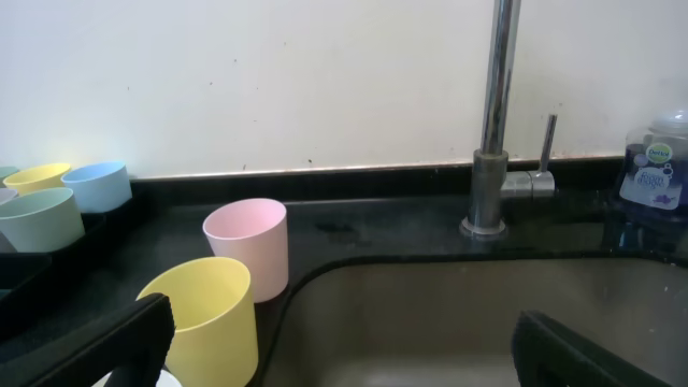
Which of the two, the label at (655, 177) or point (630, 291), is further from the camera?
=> the label at (655, 177)
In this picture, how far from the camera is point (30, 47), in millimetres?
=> about 464 mm
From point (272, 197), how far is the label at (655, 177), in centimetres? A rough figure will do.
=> about 49 cm
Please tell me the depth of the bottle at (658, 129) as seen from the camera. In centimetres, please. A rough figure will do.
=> about 41 cm
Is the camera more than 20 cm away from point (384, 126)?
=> yes
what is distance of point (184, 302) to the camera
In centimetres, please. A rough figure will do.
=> about 26 cm
